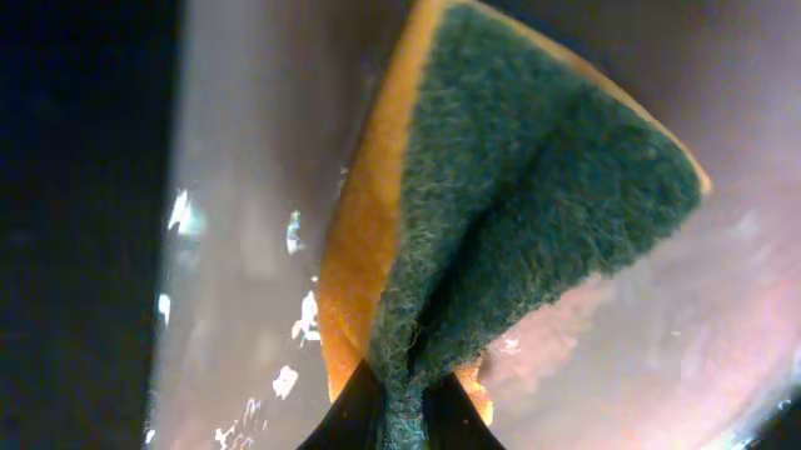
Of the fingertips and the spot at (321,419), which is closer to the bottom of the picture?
the spot at (321,419)
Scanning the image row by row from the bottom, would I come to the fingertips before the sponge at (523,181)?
yes
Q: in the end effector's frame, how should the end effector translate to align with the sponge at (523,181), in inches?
right by 1.0 inches / up by 1.7 inches
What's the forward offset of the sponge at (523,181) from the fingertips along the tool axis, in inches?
approx. 0.3 inches
